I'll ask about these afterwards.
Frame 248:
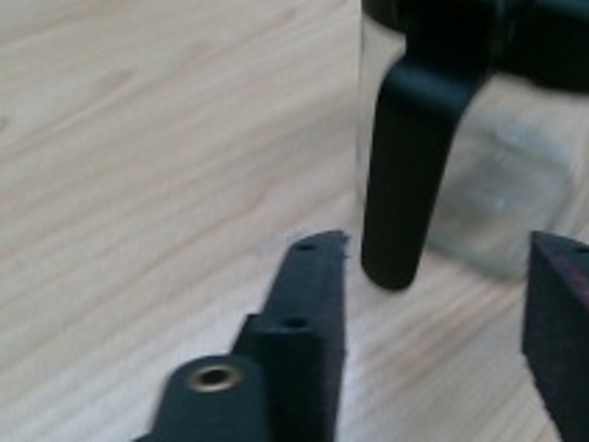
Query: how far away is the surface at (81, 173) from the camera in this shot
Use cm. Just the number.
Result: 21.7
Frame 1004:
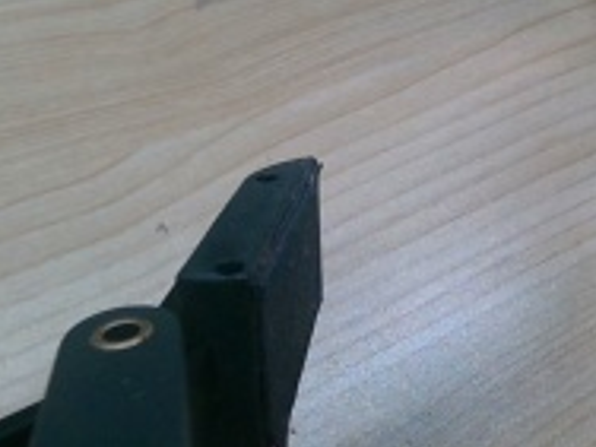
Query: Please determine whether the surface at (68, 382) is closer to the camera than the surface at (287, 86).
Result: Yes
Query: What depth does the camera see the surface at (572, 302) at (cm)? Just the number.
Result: 14.0
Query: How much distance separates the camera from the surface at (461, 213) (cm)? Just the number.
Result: 15.7
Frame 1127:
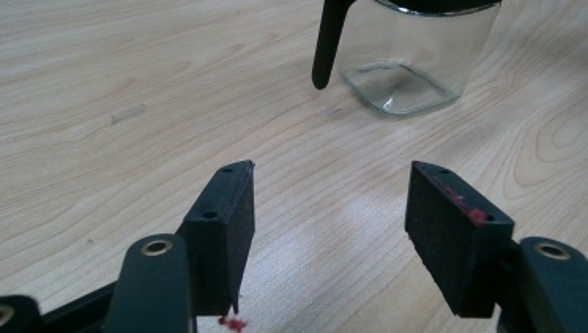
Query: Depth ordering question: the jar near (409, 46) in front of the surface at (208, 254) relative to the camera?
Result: No
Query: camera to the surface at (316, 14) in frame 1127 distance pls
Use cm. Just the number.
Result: 34.0
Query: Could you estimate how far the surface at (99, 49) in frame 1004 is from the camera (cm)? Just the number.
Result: 19.9
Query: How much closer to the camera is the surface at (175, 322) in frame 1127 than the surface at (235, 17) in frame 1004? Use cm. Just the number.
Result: 15.8
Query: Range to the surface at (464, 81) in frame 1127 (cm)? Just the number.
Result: 21.8
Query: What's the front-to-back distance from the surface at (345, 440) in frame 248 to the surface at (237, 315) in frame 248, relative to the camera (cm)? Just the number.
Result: 2.8
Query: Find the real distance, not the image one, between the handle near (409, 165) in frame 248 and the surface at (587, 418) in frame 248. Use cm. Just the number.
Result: 7.1
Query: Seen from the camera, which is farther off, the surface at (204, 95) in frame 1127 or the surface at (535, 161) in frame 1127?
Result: surface at (204, 95) in frame 1127
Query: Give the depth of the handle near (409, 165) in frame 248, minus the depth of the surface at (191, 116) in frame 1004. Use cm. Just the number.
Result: -4.9
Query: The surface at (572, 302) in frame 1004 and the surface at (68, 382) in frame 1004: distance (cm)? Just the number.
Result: 10.8
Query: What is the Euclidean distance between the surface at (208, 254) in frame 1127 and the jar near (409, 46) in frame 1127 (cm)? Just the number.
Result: 16.6
